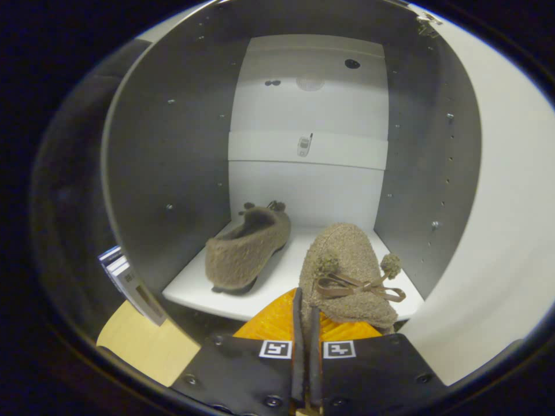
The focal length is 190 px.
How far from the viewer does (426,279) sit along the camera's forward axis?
0.550ft

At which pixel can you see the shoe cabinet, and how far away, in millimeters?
[168, 174], 221 millimeters

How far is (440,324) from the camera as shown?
10.4 centimetres

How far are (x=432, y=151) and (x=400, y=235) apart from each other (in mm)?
169

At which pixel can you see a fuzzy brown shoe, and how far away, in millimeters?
(245,252), 198 millimeters

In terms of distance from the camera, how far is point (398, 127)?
27.2 cm

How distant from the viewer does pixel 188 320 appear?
0.783 feet

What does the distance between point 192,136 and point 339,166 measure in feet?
0.94

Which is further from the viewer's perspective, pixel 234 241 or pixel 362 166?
pixel 362 166

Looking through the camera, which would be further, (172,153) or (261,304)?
(172,153)

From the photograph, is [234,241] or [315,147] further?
[315,147]

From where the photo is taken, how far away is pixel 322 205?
15.95 inches

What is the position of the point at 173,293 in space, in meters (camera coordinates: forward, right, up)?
(0.196, -0.141, -0.121)

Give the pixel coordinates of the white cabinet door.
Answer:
(515, 230)

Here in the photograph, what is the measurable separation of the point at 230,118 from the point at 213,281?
36.1 cm

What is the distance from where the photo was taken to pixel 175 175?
0.24 metres

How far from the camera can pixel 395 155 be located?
0.29 m

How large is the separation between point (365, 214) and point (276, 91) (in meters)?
0.38

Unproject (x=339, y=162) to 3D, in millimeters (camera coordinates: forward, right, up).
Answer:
(364, 123, 110)

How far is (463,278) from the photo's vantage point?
9.7 centimetres
